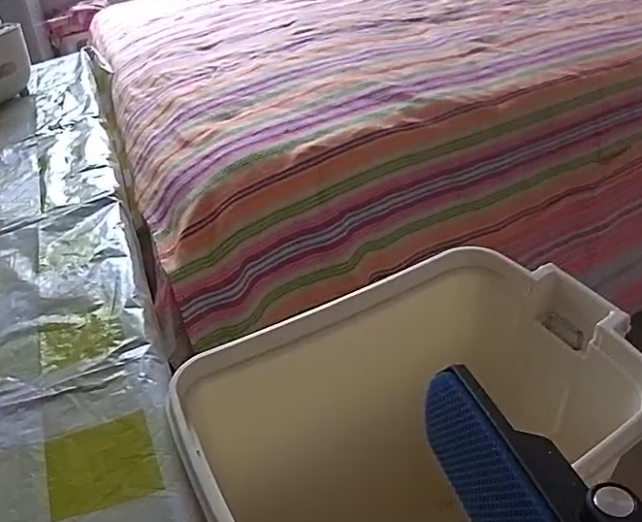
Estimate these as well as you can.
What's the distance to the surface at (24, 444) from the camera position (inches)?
about 10.7in
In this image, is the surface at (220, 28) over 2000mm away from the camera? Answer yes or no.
no
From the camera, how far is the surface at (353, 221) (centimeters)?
about 53.1cm
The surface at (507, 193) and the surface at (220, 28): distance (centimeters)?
about 64.9cm
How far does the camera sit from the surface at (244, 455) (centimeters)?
about 32.6cm
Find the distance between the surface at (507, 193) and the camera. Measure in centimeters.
about 59.6cm
